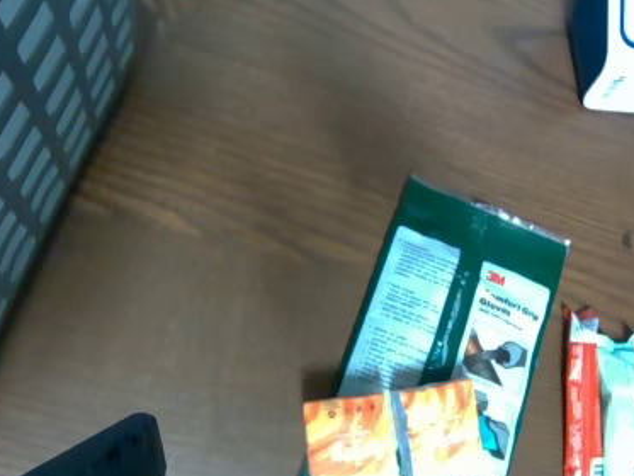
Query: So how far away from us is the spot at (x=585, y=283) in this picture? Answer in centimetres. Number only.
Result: 42.2
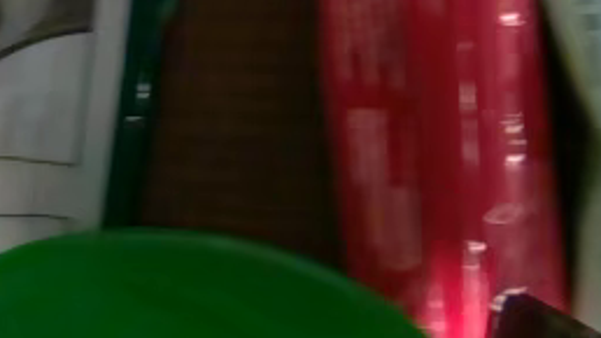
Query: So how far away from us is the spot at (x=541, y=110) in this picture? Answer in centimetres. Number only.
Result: 9.4
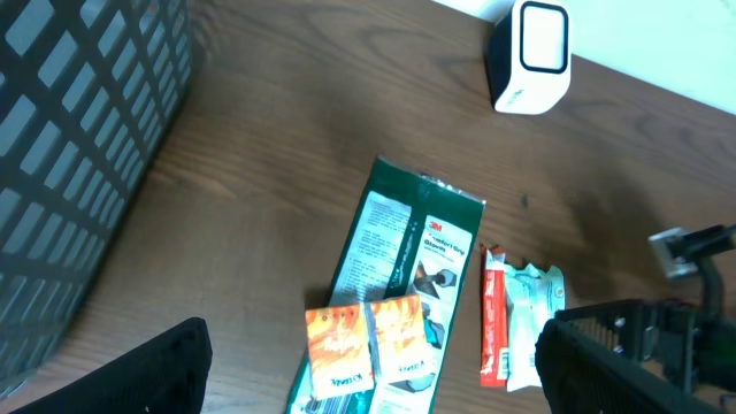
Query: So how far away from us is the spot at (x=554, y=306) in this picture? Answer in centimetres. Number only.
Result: 41.6
